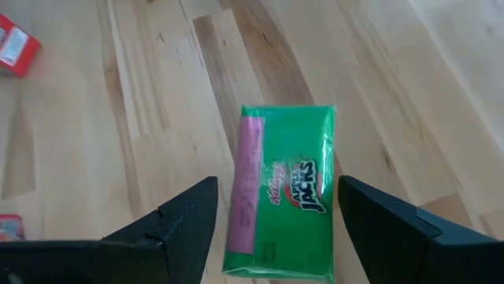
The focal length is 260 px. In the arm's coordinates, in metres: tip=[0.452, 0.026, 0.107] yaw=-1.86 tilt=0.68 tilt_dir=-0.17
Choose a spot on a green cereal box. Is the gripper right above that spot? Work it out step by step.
Green cereal box: pixel (281, 192)
Spot straight below the gripper: (281, 185)
Offset right in the image ≈ 0.000 m
Offset up in the image ≈ -0.004 m
Image right, in the arm's axes = (cos(yaw), sin(yaw)) = (cos(-1.86), sin(-1.86)) = (-0.285, -0.958)
Image up, in the arm's axes = (-sin(yaw), cos(yaw)) = (0.958, -0.285)
Move = offset right × image right + offset up × image up = 0.000 × (-0.285, -0.958) + (-0.004) × (0.958, -0.285) = (-0.004, 0.001) m
Goal = tip + move = (0.452, 0.026) + (-0.004, 0.001) = (0.448, 0.027) m
Distance to move = √((-0.004)² + 0.001²) = 0.004 m
Lined up (within 0.02 m)? 0.004 < 0.02, so yes
